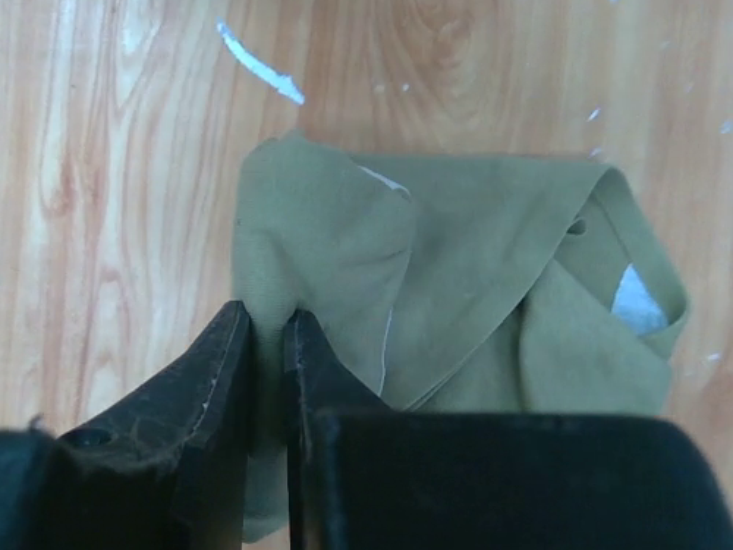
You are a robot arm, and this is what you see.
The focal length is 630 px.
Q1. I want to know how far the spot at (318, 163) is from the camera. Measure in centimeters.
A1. around 14.5 cm

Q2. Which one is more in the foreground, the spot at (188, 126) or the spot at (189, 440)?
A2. the spot at (189, 440)

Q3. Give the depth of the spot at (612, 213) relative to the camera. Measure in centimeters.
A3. around 19.2 cm

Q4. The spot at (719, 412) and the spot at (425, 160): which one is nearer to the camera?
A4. the spot at (425, 160)

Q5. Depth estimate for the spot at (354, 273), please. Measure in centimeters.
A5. around 14.8 cm

